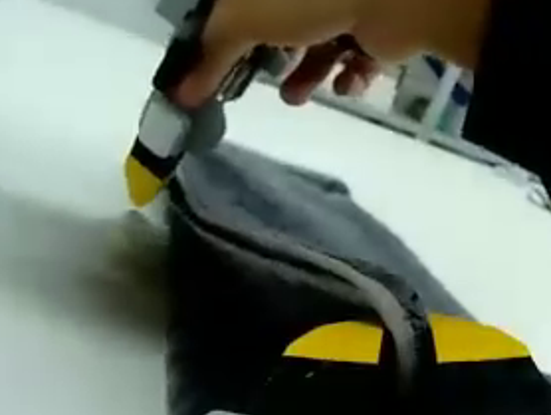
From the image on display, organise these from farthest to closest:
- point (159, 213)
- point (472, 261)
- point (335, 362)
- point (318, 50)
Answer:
point (472, 261) → point (159, 213) → point (318, 50) → point (335, 362)

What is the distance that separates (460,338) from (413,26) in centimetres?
9.5

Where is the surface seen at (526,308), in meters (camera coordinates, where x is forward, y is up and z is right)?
(0.338, -0.105, 0.225)

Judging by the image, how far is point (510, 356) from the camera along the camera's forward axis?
3.07 inches

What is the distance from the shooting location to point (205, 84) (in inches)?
7.34

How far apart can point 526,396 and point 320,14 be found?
13.1 centimetres

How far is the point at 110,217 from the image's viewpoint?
10.06 inches

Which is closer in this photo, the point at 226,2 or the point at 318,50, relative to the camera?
the point at 226,2

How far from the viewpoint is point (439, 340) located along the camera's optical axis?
91mm

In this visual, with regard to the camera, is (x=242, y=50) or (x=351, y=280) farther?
(x=242, y=50)

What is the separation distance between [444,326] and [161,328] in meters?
0.138

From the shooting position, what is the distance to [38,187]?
0.244 meters

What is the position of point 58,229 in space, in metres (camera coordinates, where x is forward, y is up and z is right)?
(0.220, -0.018, -0.126)

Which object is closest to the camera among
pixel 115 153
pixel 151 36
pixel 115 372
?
pixel 115 372

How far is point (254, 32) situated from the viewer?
157mm

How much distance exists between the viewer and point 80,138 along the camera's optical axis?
336 mm

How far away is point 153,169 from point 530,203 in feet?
3.477

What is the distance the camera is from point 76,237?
0.731ft

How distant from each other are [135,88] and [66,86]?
0.430ft

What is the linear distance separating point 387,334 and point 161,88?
5.74 inches

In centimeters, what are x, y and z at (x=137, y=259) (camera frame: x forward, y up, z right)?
(23.1, -3.1, -8.0)

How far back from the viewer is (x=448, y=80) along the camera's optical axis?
2458mm

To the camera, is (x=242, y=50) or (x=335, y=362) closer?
(x=335, y=362)
